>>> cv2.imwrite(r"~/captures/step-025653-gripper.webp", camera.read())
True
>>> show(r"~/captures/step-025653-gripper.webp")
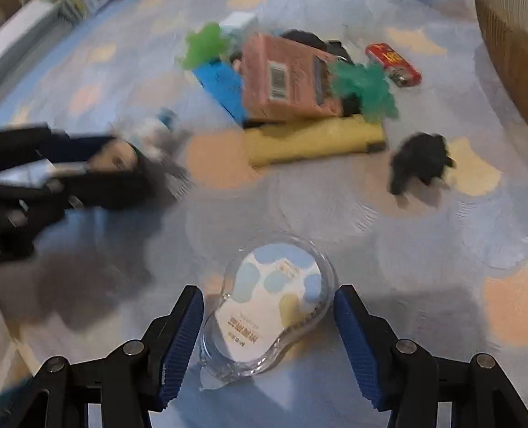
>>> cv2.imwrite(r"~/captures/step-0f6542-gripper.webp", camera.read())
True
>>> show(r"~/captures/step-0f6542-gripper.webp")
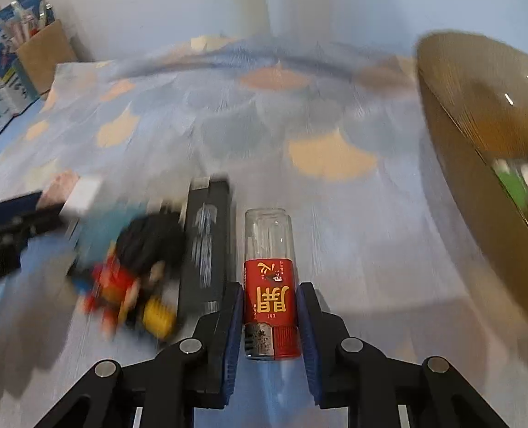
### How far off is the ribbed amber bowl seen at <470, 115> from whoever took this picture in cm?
16.5

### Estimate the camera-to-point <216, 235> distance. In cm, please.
13.7

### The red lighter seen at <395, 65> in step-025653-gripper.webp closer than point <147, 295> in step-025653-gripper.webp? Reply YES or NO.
NO

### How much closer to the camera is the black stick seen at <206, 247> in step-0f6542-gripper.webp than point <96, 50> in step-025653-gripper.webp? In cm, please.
15.0

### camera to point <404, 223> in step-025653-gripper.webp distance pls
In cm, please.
13.4

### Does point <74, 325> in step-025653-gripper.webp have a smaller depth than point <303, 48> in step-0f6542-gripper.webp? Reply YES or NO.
YES

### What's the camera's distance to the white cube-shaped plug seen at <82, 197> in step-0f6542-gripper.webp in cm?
14.9

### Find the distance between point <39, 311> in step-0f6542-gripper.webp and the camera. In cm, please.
13.2

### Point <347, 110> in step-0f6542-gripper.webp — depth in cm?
20.1

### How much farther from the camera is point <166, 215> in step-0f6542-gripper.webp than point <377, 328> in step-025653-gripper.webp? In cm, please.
5.4

